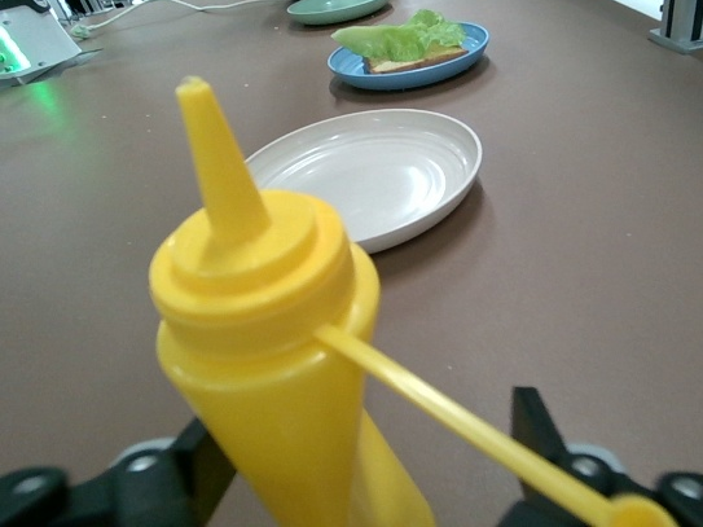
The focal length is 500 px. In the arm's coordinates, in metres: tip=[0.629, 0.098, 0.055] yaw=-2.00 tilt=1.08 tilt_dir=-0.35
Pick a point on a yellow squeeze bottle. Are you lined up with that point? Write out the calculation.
Yellow squeeze bottle: pixel (278, 360)
Where the gripper would land if lowered straight down: (410, 473)
Gap right in the image ≈ -0.004 m
Gap up in the image ≈ -0.038 m, after correcting for the viewing angle (in raw pixels, the point is above the landing spot)
Image right, in the arm's axes = (cos(yaw), sin(yaw)) = (cos(-2.00), sin(-2.00)) = (-0.416, -0.909)
Image up, in the arm's axes = (-sin(yaw), cos(yaw)) = (0.909, -0.416)
Move = gap right × image right + gap up × image up = -0.004 × (-0.416, -0.909) + (-0.038) × (0.909, -0.416) = (-0.033, 0.019) m
New position = tip + move = (0.629, 0.098) + (-0.033, 0.019) = (0.596, 0.117) m
Length of the move = √((-0.033)² + 0.019²) = 0.038 m
Lined up (within 0.02 m)? 0.038 ≥ 0.02, so no
